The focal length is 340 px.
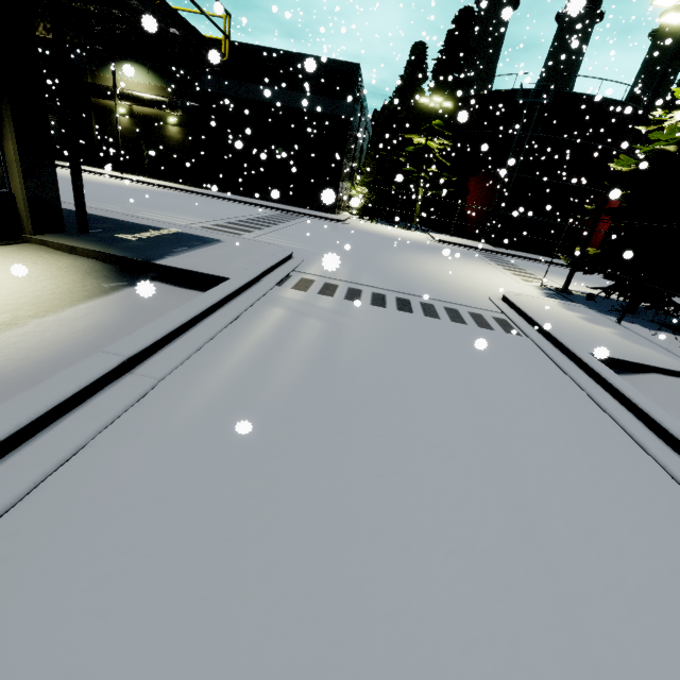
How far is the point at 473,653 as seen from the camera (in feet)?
7.25

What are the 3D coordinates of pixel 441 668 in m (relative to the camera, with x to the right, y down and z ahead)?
(0.62, 2.02, 2.09)

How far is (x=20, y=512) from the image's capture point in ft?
8.19

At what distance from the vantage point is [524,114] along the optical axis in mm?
27797

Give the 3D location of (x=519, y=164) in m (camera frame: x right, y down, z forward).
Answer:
(15.17, -14.90, 28.81)

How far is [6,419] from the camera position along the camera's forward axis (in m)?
2.88

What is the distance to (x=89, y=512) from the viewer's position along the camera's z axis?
2.59 m

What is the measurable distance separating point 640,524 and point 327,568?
10.8 ft

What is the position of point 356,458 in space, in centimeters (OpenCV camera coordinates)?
(18, 126, 362)

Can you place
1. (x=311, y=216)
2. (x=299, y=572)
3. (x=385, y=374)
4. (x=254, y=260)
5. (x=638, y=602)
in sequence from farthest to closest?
(x=311, y=216)
(x=254, y=260)
(x=385, y=374)
(x=638, y=602)
(x=299, y=572)

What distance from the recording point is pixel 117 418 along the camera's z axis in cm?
352

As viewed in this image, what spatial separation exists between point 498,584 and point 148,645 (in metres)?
2.44

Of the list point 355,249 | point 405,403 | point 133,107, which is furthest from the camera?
point 133,107

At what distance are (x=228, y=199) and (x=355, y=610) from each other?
2932 centimetres

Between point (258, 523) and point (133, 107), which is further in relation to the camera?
point (133, 107)

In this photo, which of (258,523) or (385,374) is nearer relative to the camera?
(258,523)

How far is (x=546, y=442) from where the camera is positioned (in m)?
4.50

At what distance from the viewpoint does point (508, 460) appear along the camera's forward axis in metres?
4.03

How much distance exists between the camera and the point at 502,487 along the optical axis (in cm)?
361

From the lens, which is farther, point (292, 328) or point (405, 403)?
point (292, 328)

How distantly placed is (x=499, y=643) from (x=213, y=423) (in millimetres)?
3066

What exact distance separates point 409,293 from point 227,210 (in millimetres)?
15224

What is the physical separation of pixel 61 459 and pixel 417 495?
3.19 meters
